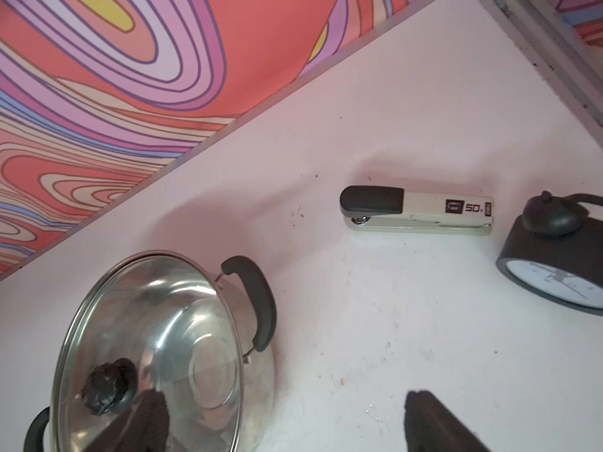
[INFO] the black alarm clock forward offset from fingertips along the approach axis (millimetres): 120
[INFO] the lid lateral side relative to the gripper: left
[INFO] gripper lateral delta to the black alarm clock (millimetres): 204 to the right
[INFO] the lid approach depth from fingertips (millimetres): 264
